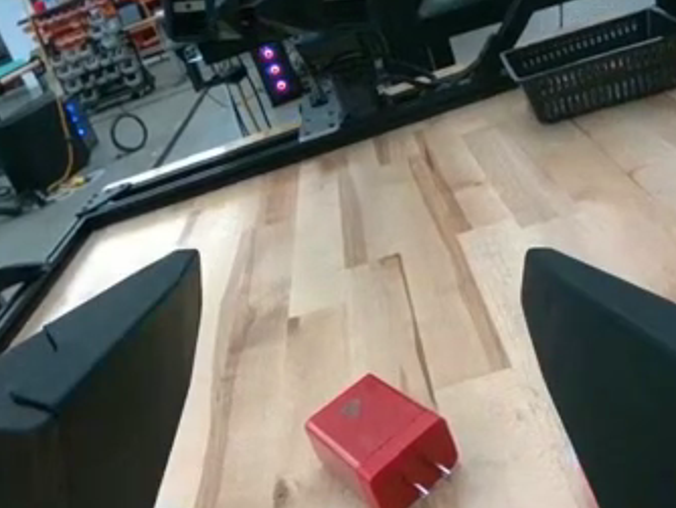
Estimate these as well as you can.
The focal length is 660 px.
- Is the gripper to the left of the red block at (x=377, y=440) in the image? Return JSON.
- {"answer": true}
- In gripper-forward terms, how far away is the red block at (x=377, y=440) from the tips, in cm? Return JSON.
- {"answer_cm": 13.3}
